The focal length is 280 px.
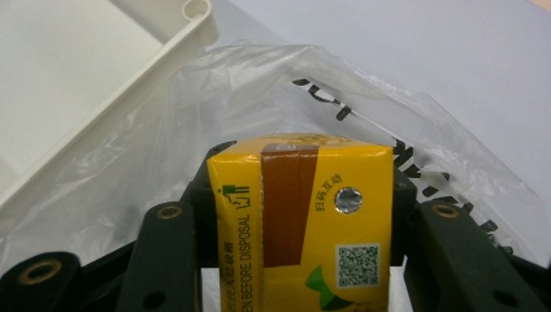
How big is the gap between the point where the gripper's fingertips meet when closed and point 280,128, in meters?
0.123

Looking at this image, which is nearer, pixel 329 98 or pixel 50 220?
pixel 50 220

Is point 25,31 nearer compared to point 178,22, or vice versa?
point 178,22

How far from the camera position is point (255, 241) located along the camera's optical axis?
7.1 centimetres

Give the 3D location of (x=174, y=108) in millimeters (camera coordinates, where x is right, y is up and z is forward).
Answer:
(-69, 33, 195)

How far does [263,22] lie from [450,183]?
207 mm

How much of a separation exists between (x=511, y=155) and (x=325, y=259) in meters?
0.219

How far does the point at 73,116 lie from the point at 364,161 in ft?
0.905

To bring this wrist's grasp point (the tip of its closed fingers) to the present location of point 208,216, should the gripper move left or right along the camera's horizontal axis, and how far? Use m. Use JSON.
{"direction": "left", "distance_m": 0.026}

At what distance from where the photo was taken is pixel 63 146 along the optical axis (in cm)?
15.7

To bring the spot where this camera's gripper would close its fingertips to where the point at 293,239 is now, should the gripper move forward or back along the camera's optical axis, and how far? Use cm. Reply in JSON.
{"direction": "back", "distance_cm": 4.2}

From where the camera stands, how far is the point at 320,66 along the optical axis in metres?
0.165

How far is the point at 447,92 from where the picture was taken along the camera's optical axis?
23.0 centimetres

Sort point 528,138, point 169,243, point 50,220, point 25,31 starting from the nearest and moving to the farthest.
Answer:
point 169,243 < point 50,220 < point 528,138 < point 25,31

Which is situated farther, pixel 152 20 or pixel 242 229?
pixel 152 20

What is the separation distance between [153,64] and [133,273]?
14.7 centimetres

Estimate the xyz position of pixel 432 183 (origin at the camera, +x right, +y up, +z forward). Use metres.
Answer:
(0.104, -0.019, 0.186)

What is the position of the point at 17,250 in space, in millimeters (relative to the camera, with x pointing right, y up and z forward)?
(-133, -49, 145)

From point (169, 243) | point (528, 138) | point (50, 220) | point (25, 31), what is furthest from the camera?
point (25, 31)

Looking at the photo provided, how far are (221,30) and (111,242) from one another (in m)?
0.202

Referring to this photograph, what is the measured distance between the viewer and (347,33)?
10.00 inches

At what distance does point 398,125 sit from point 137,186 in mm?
190

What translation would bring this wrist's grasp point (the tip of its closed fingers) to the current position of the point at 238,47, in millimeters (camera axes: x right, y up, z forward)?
(-30, 69, 50)

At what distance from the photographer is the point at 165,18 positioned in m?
0.240

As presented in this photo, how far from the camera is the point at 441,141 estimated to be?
0.555 ft

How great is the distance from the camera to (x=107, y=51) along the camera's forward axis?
0.268 meters

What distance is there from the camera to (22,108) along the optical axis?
25.8cm
